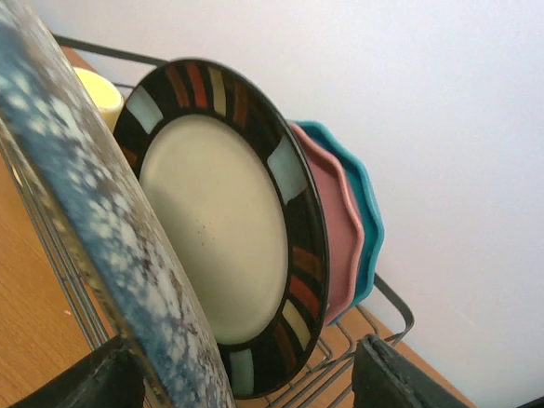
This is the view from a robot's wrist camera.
Operator: Fingertips to the grey speckled plate at column 98, row 214: how far in cm? Tell me briefly.
Robot: That's about 5.2 centimetres.
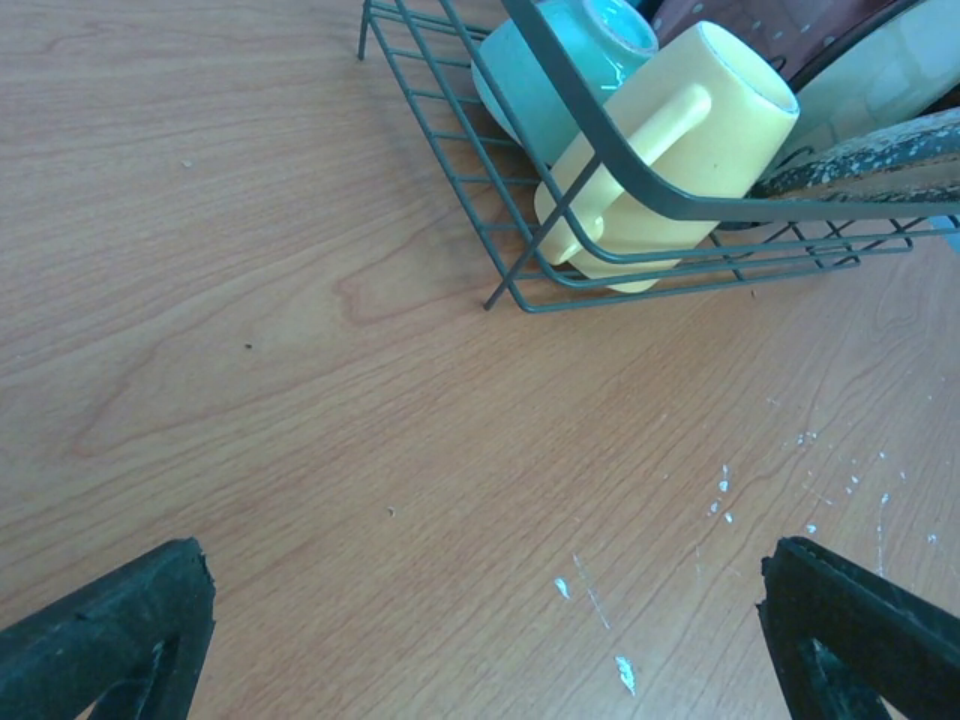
Operator: Fingertips to the mug at column 668, row 150: how far in cm? Tell me briefly.
Robot: That's about 20.4 centimetres.
